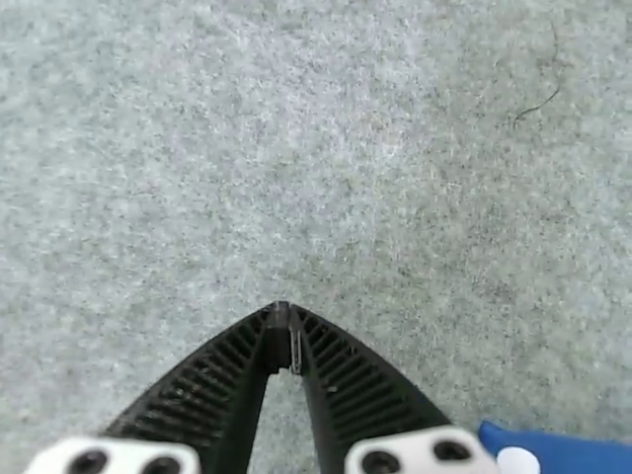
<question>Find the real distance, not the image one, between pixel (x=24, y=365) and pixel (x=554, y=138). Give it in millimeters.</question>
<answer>192 mm</answer>
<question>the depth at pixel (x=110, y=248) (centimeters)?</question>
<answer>14.2 cm</answer>
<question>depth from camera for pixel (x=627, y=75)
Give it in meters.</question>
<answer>0.171 m</answer>
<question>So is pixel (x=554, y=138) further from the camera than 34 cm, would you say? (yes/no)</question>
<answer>no</answer>
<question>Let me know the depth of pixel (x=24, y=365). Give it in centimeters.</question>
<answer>13.5 cm</answer>
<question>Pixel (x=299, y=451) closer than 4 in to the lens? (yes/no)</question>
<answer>no</answer>
